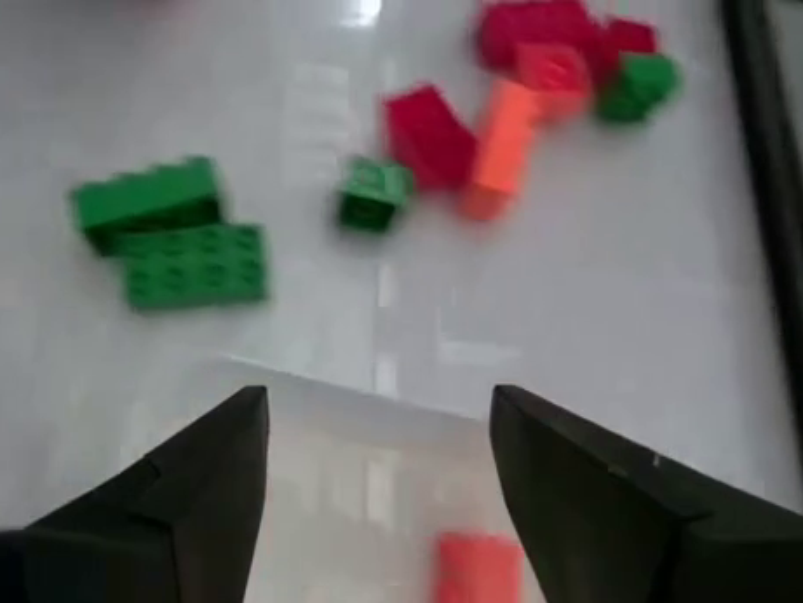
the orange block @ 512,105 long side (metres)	0.072
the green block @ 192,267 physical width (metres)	0.035
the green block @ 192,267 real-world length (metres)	0.061
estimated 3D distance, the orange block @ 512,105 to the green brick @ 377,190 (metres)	0.089
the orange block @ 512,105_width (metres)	0.024
